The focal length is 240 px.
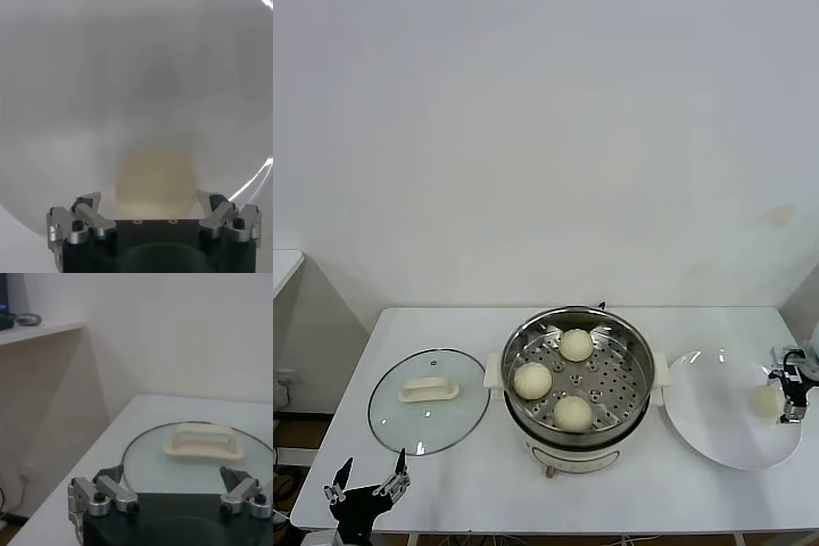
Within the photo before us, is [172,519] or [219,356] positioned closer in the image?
[172,519]

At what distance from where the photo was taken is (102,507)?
144 mm

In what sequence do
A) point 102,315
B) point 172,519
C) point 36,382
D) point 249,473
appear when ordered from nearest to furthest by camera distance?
point 172,519, point 249,473, point 102,315, point 36,382

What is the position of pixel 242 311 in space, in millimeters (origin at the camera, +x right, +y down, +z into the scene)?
(263, -245, 581)

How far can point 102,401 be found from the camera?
2.662 feet

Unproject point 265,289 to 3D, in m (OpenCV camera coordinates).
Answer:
(0.306, -0.285, 0.548)

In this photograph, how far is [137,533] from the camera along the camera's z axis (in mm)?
125

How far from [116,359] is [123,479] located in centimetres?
42.9

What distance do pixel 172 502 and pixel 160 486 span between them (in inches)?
9.38

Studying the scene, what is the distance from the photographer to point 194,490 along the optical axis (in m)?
0.370

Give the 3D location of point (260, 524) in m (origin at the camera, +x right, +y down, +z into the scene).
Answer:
(0.070, 0.064, 0.129)

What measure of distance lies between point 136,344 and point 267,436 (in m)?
0.426

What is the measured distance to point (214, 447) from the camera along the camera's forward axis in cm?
40.1

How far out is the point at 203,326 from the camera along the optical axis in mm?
624

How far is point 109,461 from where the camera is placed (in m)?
0.449

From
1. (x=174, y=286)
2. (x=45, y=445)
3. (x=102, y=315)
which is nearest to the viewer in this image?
(x=174, y=286)

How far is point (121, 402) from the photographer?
79.1cm

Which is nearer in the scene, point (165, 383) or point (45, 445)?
point (165, 383)

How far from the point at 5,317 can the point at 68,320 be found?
215 mm

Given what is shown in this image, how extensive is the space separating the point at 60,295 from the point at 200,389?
478mm

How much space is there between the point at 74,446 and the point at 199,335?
0.591m

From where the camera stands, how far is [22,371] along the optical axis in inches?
34.01

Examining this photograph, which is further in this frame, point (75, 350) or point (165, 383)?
point (75, 350)
